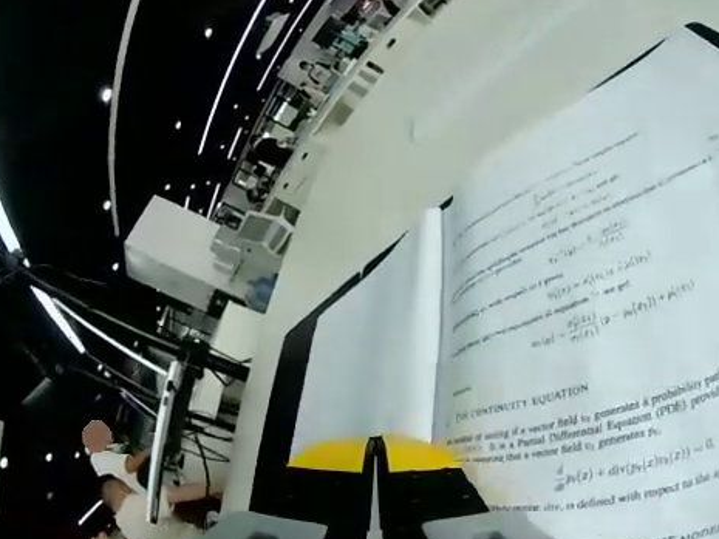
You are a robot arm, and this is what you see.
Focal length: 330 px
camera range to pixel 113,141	244.2 cm
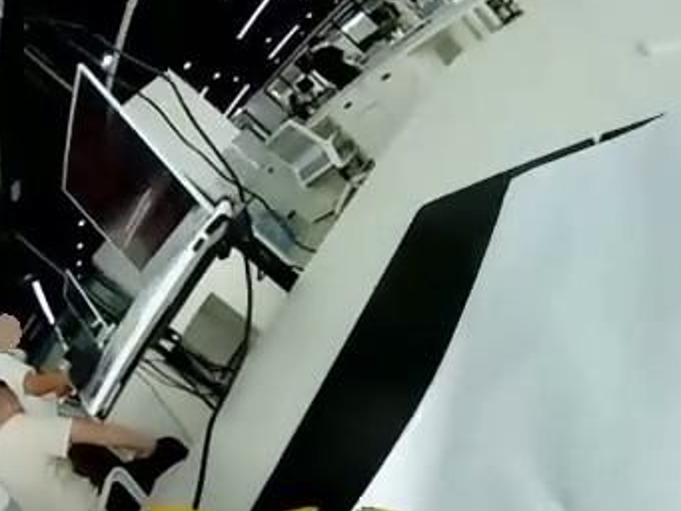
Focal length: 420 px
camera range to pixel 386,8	503.2 cm
